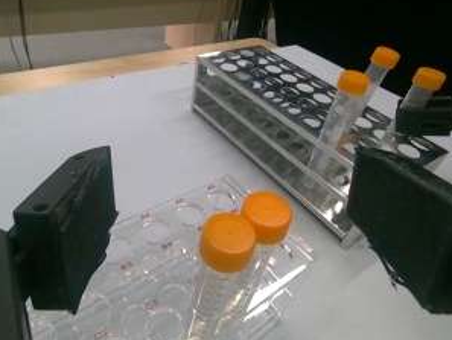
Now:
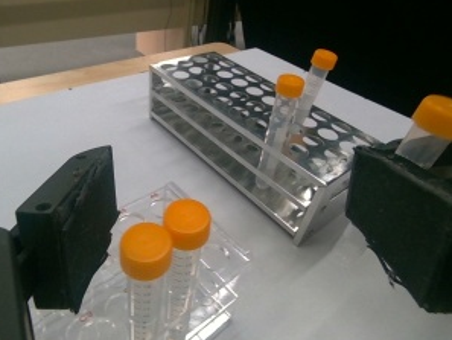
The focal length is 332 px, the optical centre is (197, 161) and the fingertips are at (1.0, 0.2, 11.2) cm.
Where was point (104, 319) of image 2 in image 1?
[167, 309]
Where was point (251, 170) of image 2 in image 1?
[301, 167]
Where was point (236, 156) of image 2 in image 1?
[285, 153]
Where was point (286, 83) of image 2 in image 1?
[350, 79]
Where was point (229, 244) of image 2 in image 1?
[291, 242]
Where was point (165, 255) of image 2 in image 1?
[250, 247]
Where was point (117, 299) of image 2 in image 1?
[170, 290]
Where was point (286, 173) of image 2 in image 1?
[339, 173]
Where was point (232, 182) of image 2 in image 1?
[277, 179]
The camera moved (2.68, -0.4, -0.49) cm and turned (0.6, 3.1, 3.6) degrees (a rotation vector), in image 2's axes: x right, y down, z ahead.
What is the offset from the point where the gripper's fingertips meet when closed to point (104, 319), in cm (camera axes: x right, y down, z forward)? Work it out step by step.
In image 1: (167, 309)
Lens distortion: small
Without the rotation = (167, 309) rotated by (-0.6, -3.1, -3.6) degrees = (158, 316)
Disparity in x = 158 − 104 = 54 px
Pixels from centre = 158 − 197 = -39 px
Depth = (focal length × move right − pixels from centre × move ahead) ÷ disparity = (332 × 2.68 − (-39) × (-0.49)) ÷ 54 = (889.76 − 19.11) ÷ 54 = 870.65 ÷ 54 = 16.1 cm
Right of the camera = (x − centre x) × depth ÷ focal length = (104 − 197) × 16.1 ÷ 332 = -4.5 cm
Down from the camera = (y − centre y) × depth ÷ focal length = (319 − 161) × 16.1 ÷ 332 = 7.7 cm
Offset = (right, down, depth) − fingertips = (-4.5, 7.7, 16.1) − (1.0, 0.2, 11.2) = (-5.5, 7.5, 4.9) cm
Is that point where the fingertips would close? no
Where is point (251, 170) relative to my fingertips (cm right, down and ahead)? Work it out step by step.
In image 1: (301, 167)
Lens distortion: small
Without the rotation = (301, 167) rotated by (-0.6, -3.1, -3.6) degrees = (282, 164)
Disparity in x = 282 − 251 = 31 px
Pixels from centre = 282 − 197 = 85 px
Depth = (focal length × move right − pixels from centre × move ahead) ÷ disparity = (332 × 2.68 − 85 × (-0.49)) ÷ 31 = (889.76 − (-41.65)) ÷ 31 = 931.41 ÷ 31 = 30.0 cm
Right of the camera = (x − centre x) × depth ÷ focal length = (251 − 197) × 30.0 ÷ 332 = 4.9 cm
Down from the camera = (y − centre y) × depth ÷ focal length = (170 − 161) × 30.0 ÷ 332 = 0.8 cm
Offset = (right, down, depth) − fingertips = (4.9, 0.8, 30.0) − (1.0, 0.2, 11.2) = (3.9, 0.6, 18.8) cm
Is that point where the fingertips would close? no
